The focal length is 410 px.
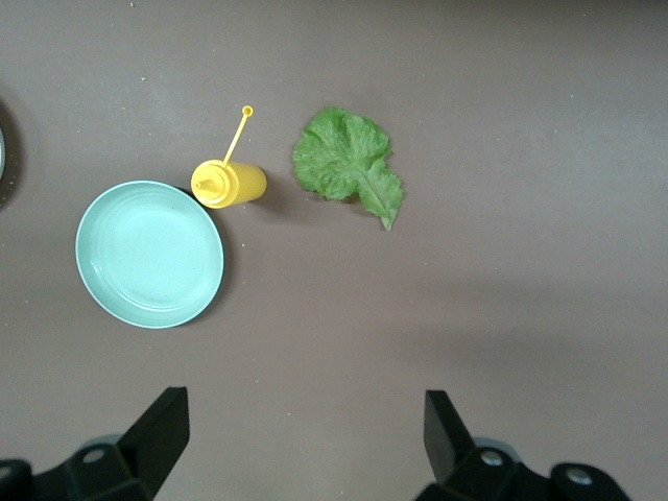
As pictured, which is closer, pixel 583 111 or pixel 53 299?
pixel 583 111

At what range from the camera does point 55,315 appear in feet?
1.90

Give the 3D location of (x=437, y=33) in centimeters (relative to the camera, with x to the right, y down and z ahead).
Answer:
(12.5, -27.0, 49.5)

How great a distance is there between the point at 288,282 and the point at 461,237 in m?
0.24

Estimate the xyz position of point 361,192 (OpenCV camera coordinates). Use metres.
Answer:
(0.032, -0.077, 0.519)

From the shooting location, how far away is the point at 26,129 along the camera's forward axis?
1.749 feet

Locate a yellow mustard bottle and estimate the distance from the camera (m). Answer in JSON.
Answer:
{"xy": [227, 182], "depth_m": 0.387}

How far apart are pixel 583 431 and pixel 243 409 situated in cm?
49.5

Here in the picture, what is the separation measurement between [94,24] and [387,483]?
751 millimetres

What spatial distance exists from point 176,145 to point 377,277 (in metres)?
0.32

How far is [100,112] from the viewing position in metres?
0.53

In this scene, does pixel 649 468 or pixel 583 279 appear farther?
pixel 649 468

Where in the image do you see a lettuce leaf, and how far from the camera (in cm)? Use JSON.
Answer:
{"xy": [349, 163], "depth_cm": 51.6}

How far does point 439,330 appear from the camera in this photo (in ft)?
1.84

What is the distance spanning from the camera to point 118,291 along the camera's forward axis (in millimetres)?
555

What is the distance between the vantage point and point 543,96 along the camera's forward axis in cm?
50.3

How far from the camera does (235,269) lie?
0.56 metres

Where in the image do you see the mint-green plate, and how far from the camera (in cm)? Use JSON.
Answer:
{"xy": [150, 255], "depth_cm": 54.9}

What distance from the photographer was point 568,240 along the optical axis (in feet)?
1.75

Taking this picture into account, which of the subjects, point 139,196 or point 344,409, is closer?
point 139,196
